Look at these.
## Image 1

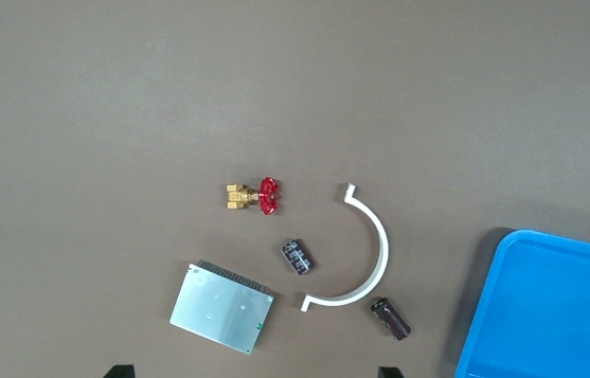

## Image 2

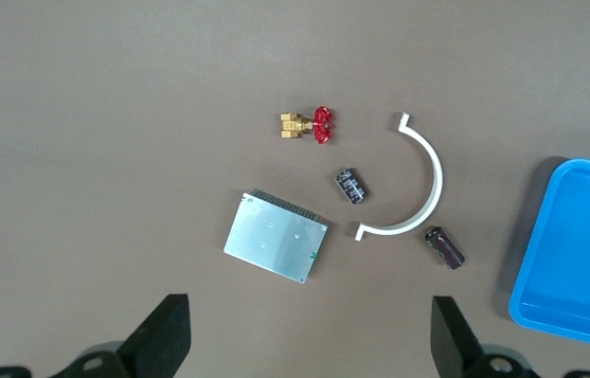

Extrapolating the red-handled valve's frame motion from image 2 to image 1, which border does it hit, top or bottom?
bottom

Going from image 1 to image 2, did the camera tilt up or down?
down

